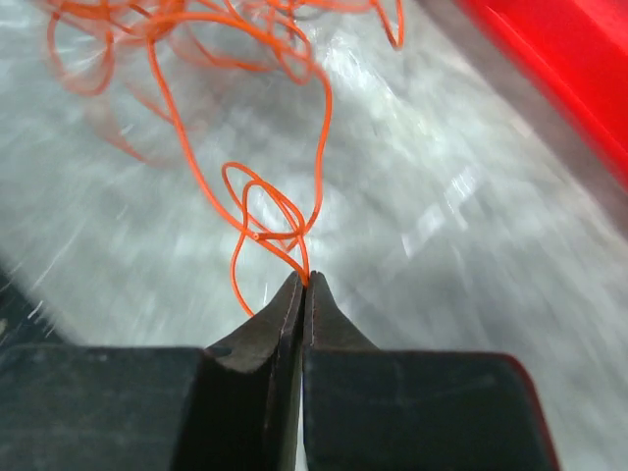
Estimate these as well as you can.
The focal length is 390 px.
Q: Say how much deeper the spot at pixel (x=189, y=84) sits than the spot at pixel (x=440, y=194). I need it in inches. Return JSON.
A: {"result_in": 1.0}
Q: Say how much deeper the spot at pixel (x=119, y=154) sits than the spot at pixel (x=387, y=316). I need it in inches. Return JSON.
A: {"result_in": 1.1}
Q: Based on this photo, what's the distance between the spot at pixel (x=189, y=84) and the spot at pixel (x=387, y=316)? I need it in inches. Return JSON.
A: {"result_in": 5.7}
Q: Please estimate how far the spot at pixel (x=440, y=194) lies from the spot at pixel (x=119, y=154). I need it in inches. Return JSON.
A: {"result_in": 6.4}
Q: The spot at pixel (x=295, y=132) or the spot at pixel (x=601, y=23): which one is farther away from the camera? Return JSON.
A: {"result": "spot at pixel (x=295, y=132)"}
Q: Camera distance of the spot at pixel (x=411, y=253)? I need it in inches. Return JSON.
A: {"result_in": 6.6}
